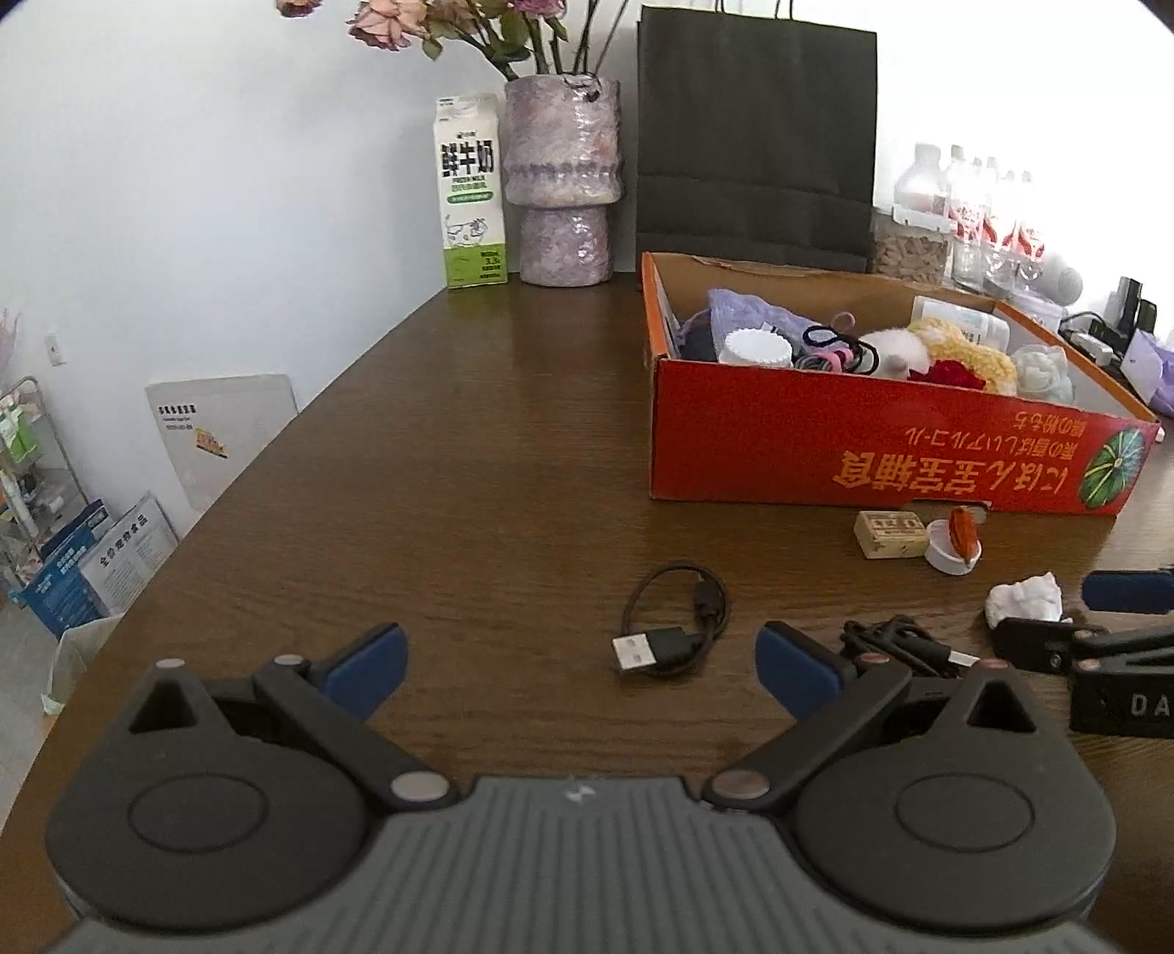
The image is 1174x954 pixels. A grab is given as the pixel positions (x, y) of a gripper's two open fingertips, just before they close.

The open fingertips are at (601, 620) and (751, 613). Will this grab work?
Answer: No

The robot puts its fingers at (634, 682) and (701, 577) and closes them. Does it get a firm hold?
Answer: No

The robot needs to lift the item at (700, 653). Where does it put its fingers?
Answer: [[607, 594], [740, 658]]

